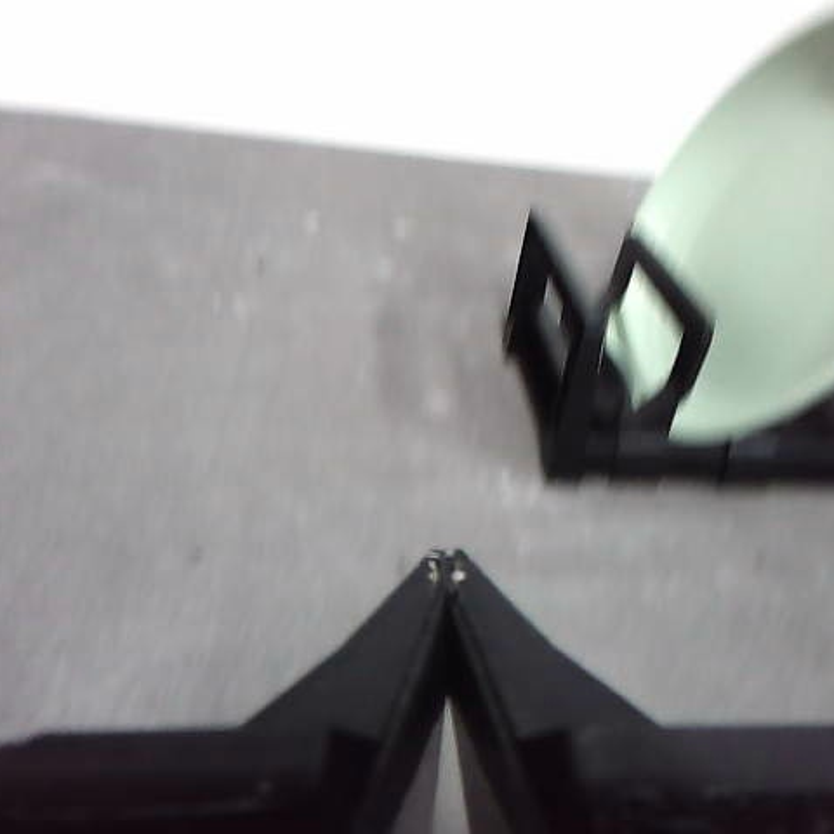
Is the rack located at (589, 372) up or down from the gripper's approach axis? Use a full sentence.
In the end effector's frame, pointing straight at the rack located at (589, 372) requires the gripper to move down.
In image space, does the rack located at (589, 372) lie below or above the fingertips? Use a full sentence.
In the 2D image, the rack located at (589, 372) is above the fingertips.
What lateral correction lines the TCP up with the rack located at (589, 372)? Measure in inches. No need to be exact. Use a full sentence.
The left/right displacement of the rack located at (589, 372) relative to the tool tip is 2 in right.
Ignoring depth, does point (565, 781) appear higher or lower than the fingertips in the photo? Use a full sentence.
Point (565, 781) is lower in the photo.
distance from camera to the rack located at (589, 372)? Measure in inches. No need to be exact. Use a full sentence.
The rack located at (589, 372) sits 13 in from the camera.
